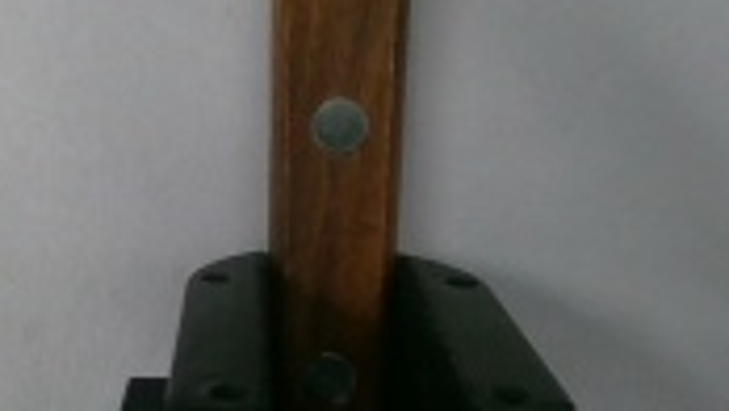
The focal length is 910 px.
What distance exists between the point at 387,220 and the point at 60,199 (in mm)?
40

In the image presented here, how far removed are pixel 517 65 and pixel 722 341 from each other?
41 mm

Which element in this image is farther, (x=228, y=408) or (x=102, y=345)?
(x=102, y=345)

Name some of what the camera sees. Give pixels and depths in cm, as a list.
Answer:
- wooden handle [341,136]: 8.7 cm

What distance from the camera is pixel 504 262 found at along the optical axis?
0.360 feet

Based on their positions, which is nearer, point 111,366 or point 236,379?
point 236,379

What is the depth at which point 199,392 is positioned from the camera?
2.77 inches

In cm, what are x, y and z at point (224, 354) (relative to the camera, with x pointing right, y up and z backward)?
(-1.2, -1.3, -7.5)

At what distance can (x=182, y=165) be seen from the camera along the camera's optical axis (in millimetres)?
104

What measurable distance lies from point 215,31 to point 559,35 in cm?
3.9

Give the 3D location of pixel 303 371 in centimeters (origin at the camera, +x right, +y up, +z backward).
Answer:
(-0.6, -1.6, -8.9)

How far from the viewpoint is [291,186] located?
0.087 m

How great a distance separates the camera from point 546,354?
111 millimetres

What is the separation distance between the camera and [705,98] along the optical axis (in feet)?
0.366

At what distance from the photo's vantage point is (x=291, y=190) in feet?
0.286

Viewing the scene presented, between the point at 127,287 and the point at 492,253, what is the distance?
0.141ft

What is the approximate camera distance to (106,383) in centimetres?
10.3

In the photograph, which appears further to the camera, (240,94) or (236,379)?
(240,94)
